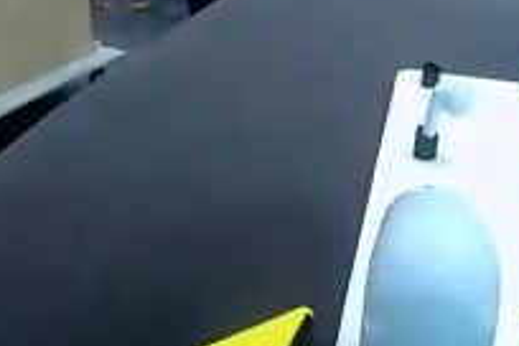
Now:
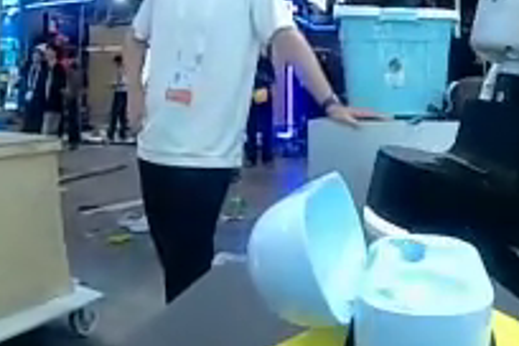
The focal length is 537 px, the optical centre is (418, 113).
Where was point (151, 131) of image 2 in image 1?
out of view
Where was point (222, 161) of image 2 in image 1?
out of view
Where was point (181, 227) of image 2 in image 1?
out of view
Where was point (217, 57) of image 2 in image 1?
out of view
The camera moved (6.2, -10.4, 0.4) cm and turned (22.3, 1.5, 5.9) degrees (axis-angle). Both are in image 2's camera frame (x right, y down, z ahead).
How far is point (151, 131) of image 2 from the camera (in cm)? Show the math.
Match in image 1: out of view, so can't triangulate
Depth: about 141.9 cm
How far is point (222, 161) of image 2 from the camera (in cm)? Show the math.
Match in image 1: out of view, so can't triangulate
Depth: about 145.6 cm
